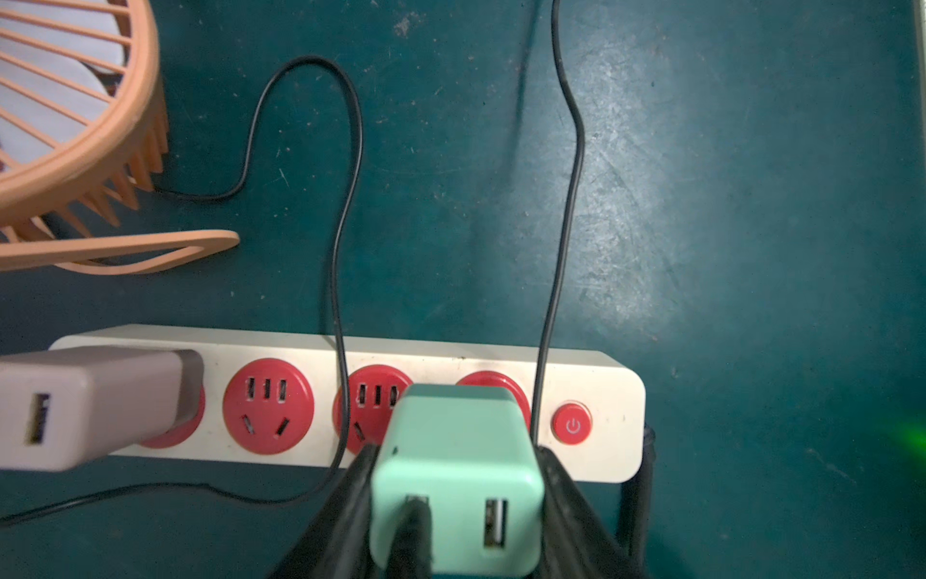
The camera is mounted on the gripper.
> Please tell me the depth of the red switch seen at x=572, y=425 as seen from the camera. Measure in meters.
0.130 m
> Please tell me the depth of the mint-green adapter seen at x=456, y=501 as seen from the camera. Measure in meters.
0.073 m
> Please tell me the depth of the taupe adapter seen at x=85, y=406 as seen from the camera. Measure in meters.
0.089 m
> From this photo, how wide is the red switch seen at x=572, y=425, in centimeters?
1.7 cm
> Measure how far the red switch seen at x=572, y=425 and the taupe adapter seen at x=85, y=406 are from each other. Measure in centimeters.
15.5 cm
